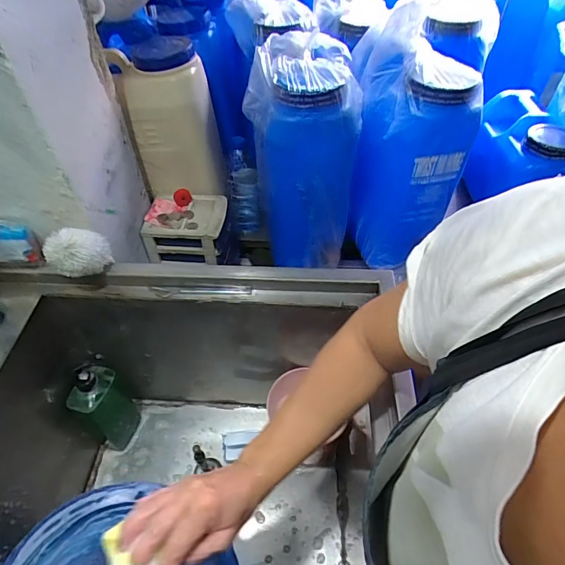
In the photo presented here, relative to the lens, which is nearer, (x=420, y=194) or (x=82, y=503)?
(x=82, y=503)

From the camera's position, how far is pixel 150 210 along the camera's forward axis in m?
0.87

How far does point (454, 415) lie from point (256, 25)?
0.91m

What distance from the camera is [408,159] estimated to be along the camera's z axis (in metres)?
0.73

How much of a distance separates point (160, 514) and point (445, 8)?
3.605 feet

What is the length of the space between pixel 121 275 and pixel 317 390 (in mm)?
378

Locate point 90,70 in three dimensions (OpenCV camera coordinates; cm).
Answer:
(-29.6, -32.7, 62.6)

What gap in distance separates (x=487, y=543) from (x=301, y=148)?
24.01 inches

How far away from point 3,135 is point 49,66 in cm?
10.8

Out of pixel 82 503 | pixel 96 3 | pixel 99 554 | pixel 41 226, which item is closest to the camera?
pixel 99 554

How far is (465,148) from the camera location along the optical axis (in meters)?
0.74

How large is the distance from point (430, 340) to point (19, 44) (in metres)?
0.56

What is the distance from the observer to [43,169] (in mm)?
552

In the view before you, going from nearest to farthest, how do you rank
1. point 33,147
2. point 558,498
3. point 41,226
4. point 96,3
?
point 558,498
point 33,147
point 41,226
point 96,3

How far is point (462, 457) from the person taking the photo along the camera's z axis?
0.23 meters

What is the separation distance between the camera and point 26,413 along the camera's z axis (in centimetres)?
69.6

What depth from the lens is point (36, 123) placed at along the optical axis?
1.648 ft

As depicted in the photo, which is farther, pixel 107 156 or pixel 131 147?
pixel 131 147

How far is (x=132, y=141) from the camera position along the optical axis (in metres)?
0.80

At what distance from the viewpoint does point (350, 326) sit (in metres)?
0.44

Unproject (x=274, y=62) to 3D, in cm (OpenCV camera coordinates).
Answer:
(-1.5, -40.4, 74.4)

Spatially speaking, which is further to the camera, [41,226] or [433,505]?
[41,226]

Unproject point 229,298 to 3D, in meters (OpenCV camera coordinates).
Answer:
(-0.083, 0.026, 0.639)
